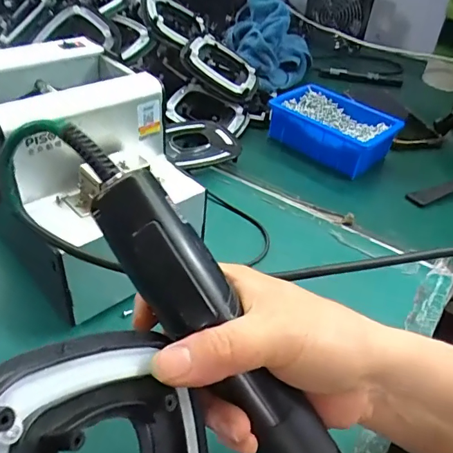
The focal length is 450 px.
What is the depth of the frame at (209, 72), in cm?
61.9
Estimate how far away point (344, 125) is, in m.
0.553
